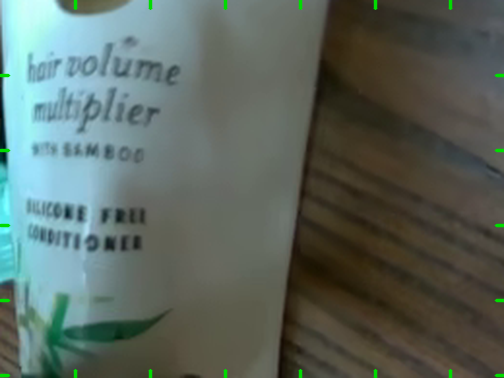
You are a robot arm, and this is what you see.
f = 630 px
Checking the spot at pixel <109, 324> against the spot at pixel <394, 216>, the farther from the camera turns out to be the spot at pixel <394, 216>.
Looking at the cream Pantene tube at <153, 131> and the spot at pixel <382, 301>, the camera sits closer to the cream Pantene tube at <153, 131>.
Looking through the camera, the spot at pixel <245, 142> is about 10 cm away.
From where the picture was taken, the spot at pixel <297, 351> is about 13 cm away.
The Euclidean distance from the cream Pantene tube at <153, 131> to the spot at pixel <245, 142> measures 2 cm.
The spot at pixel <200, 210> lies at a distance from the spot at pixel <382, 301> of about 5 cm.
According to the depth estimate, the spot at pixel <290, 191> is 11 cm from the camera.
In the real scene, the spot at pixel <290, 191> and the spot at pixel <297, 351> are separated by 3 cm, point to point.
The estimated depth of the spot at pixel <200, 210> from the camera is 9 cm.
